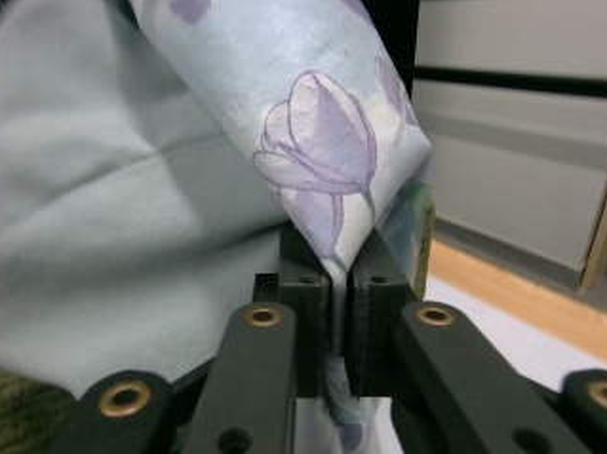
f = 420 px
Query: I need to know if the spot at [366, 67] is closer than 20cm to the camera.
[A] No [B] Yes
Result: B
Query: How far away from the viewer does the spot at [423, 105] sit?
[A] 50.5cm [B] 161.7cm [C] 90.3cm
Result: B
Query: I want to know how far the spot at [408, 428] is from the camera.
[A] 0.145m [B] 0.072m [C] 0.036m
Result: B
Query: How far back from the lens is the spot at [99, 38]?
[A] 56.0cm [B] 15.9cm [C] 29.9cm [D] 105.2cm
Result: B
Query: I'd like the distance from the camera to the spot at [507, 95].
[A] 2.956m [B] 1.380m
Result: B
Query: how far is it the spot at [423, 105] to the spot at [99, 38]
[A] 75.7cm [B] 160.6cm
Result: B
